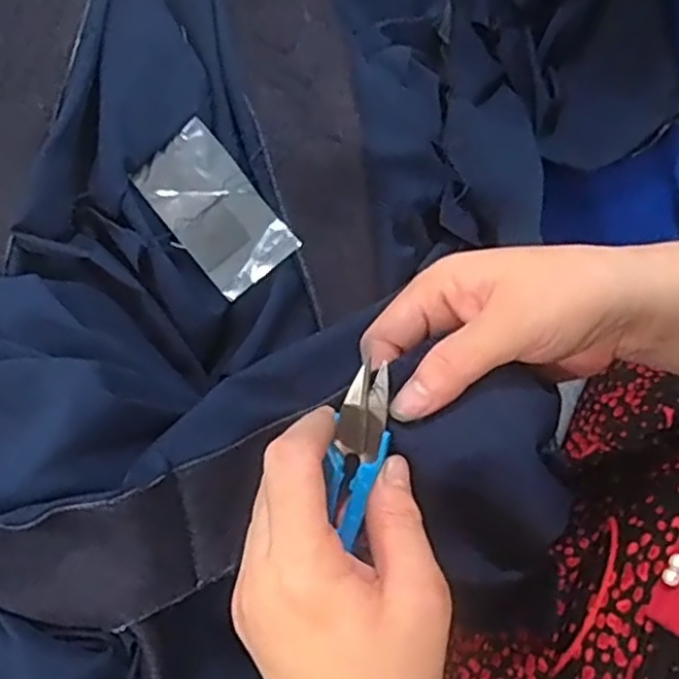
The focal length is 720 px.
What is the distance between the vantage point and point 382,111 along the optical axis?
457mm

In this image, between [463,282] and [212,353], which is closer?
[463,282]

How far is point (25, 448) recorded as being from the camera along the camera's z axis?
0.332m

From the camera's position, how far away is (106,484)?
13.49 inches

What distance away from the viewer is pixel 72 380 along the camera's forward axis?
34.3cm

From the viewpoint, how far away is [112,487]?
0.343 meters

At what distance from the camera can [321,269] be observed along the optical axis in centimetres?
42.7

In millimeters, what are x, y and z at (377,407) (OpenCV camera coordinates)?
(15, 26, 280)

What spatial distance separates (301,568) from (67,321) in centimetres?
20.3

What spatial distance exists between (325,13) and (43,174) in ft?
0.652

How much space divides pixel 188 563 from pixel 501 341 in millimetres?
198

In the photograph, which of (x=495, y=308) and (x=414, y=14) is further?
(x=414, y=14)

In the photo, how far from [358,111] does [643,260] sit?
8.44 inches

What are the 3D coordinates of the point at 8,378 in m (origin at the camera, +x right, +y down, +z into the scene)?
(-0.153, 0.018, 0.335)

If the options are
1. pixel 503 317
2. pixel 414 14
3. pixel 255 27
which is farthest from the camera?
pixel 414 14

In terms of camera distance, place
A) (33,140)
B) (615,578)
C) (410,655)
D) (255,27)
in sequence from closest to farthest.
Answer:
(410,655) < (615,578) < (33,140) < (255,27)

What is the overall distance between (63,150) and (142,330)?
10.5 centimetres

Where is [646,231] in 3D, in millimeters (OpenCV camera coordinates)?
(258, -91, 602)

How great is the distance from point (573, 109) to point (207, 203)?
0.347 metres

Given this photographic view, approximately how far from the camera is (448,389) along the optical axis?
27.6 centimetres

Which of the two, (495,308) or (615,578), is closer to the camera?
(495,308)

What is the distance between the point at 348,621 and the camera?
0.232m

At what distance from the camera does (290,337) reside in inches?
16.95
